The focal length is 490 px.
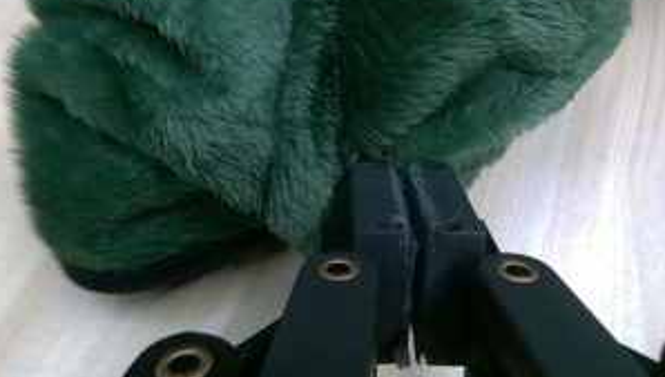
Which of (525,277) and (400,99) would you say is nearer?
(525,277)

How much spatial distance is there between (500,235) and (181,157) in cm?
8.6

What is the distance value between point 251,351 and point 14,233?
0.317 feet

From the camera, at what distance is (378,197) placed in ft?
0.277

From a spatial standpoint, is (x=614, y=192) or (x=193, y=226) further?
(x=614, y=192)

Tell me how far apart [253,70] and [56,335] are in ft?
0.254

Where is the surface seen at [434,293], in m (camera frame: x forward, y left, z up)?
(0.077, -0.016, -0.017)

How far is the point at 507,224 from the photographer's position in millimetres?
135

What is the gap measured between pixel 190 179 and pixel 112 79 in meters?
0.026

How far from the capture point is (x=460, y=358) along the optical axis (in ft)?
0.260

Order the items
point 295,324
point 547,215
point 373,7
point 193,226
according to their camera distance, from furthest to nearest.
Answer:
point 547,215 > point 193,226 > point 373,7 > point 295,324

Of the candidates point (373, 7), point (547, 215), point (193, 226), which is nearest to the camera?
point (373, 7)

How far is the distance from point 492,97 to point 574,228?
0.215 ft

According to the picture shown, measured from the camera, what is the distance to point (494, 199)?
5.43 inches

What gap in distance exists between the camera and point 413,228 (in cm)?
8.3

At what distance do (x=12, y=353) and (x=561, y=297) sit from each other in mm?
118

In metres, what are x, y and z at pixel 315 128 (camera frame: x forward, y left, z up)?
(0.095, 0.003, 0.012)

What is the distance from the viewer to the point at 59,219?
0.109 metres

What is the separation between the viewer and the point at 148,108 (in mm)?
100

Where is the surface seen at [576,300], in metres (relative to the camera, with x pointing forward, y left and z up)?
(0.063, -0.032, -0.015)

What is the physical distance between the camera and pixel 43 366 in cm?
11.5

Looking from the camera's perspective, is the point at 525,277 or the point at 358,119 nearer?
the point at 525,277

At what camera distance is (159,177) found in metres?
0.107
